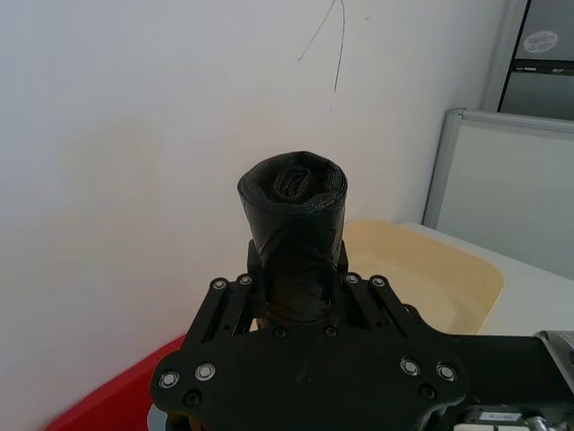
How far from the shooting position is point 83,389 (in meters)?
0.332

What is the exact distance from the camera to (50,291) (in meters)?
0.282

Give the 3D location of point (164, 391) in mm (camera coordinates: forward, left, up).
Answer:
(95, 33, -47)

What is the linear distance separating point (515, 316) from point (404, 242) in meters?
0.191

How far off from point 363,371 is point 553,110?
1042 mm

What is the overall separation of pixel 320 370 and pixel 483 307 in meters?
0.499

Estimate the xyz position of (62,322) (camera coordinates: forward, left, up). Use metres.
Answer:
(0.297, 0.191, -0.087)

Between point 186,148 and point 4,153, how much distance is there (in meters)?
0.140

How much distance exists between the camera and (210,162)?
360mm

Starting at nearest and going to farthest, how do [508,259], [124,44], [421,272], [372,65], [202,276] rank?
1. [124,44]
2. [202,276]
3. [372,65]
4. [421,272]
5. [508,259]

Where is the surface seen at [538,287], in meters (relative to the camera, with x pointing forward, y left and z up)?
(0.578, -0.415, -0.113)

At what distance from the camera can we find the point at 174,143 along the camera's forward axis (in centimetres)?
32.4

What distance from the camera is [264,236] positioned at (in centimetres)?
14.2

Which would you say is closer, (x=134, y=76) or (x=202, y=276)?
(x=134, y=76)

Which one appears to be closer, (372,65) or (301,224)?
(301,224)

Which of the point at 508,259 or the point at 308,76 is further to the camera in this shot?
the point at 508,259

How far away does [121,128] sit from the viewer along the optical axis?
28.4 centimetres

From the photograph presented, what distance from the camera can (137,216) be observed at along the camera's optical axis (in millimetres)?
319

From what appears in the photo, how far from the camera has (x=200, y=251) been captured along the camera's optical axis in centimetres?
38.8

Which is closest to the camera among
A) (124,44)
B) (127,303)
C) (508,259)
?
(124,44)

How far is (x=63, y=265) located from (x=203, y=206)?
0.451ft

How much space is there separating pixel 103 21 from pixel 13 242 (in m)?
0.172

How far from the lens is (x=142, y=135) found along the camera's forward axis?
0.299 meters
